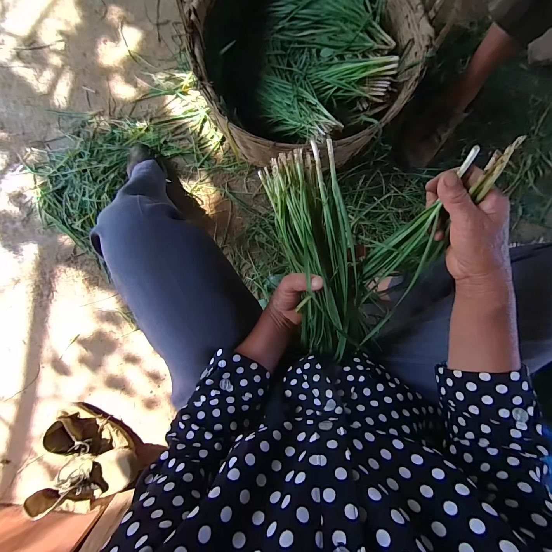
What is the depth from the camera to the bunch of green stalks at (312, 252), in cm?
39.1
